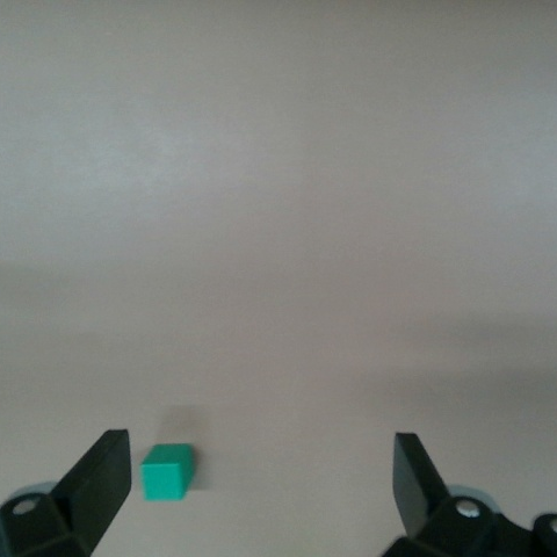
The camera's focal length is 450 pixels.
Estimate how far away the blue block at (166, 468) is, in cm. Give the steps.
Physical size ~ 6.6 cm
Endpoints: (166, 444), (168, 499)
Size in pixels = sqrt((168 - 166)**2 + (499 - 444)**2) = 55 px
Distance = focal length * physical size / size in pixels = 450 * 6.6 / 55 = 54.0 cm
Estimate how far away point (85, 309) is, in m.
0.563
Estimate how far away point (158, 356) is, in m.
0.568
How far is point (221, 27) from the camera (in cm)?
50.8
